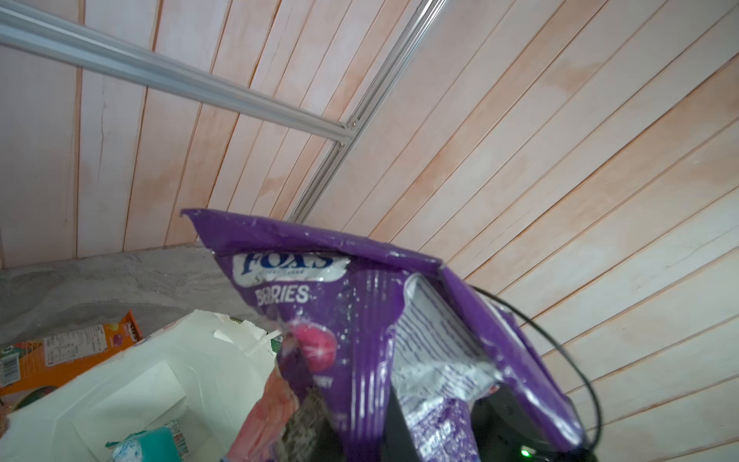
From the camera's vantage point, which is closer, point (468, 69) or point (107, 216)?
point (107, 216)

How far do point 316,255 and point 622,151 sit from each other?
60.2 cm

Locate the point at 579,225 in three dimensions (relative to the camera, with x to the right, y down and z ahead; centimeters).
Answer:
(40.7, -2.0, 48.5)

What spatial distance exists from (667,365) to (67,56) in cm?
94.9

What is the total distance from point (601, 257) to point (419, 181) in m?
0.371

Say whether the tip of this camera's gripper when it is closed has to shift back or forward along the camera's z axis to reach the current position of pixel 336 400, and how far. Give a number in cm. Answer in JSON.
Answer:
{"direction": "back", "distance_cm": 3.0}

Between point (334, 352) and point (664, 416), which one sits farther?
point (664, 416)

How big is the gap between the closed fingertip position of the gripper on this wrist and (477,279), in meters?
0.556

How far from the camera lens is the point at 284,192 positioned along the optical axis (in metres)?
0.701

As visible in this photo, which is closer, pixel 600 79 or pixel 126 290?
pixel 600 79

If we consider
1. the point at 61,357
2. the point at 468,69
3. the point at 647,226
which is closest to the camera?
the point at 61,357

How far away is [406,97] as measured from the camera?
23.80 inches

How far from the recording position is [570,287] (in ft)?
1.657

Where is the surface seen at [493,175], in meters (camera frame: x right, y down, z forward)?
(0.273, -0.120, 0.542)

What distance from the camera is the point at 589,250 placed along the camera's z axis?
48.4 centimetres

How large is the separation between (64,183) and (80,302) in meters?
0.187

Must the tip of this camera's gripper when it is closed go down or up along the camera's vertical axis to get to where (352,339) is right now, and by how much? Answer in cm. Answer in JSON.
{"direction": "up", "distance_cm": 2.4}

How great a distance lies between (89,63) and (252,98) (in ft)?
0.624

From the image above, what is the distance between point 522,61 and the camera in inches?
19.32

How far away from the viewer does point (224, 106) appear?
1.349 ft

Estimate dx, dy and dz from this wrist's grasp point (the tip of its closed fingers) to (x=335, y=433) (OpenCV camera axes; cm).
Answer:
(-0.7, -0.5, -3.1)

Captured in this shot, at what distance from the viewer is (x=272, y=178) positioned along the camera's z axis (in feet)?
2.085

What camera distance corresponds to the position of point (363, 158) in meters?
0.682

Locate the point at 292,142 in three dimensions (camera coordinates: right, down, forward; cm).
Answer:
(-16.3, -20.2, 59.7)

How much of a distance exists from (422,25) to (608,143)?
16.26 inches

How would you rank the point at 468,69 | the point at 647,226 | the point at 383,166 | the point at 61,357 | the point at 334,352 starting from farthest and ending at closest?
the point at 383,166 > the point at 468,69 > the point at 647,226 > the point at 61,357 > the point at 334,352

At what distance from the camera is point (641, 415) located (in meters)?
0.476
